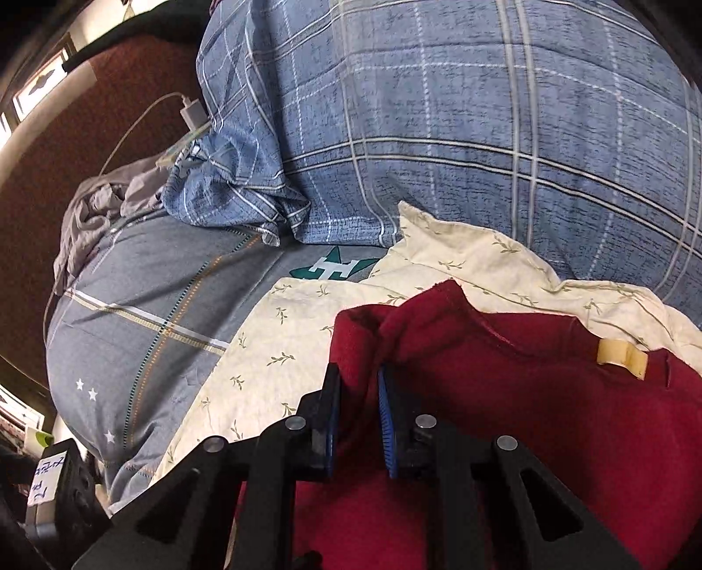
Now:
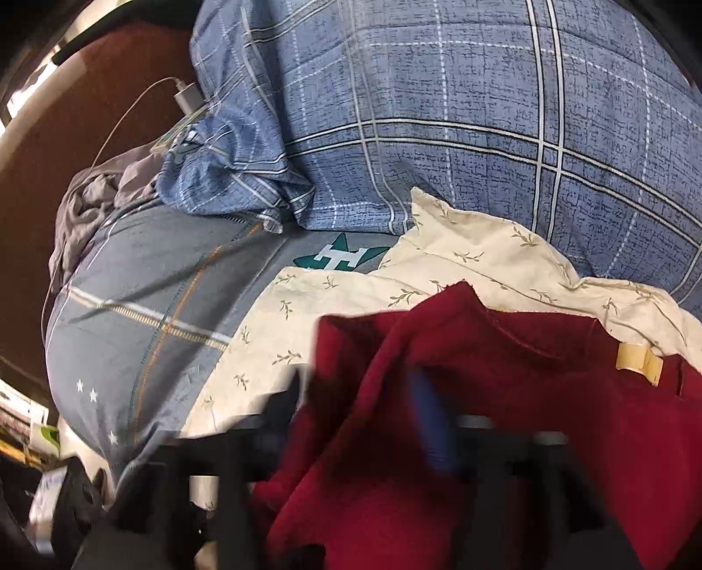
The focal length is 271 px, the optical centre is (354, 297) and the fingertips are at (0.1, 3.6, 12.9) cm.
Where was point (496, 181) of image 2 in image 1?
[476, 193]
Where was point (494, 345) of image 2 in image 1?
[478, 344]
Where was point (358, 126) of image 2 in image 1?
[350, 145]
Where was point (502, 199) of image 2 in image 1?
[482, 209]
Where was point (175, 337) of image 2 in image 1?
[175, 341]
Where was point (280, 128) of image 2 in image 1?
[278, 146]
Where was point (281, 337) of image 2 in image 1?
[275, 341]
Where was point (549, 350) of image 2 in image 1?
[531, 348]
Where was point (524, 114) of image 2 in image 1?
[499, 128]
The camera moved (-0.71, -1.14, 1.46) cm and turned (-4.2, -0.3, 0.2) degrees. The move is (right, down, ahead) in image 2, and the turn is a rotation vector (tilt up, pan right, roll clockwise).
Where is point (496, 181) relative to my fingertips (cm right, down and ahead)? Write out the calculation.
Same point in image 1: (476, 193)
Lens distortion: too large to triangulate
Depth by eye: about 16.2 cm
Right of the camera: about 10.2 cm
Down from the camera: about -8.3 cm
From the fingertips = (right, down, depth) - fingertips = (10.2, -8.3, 16.2) - (0.1, 3.6, 12.9) = (10.1, -11.9, 3.3) cm
Between the fingers? no
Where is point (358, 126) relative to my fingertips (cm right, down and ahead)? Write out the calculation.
Same point in image 1: (350, 145)
Lens distortion: too large to triangulate
Depth by eye: about 19.9 cm
Right of the camera: about 0.3 cm
Down from the camera: about -14.7 cm
From the fingertips = (right, down, depth) - fingertips = (0.3, -14.7, 19.9) - (0.1, 3.6, 12.9) = (0.2, -18.3, 7.0) cm
Between the fingers? no
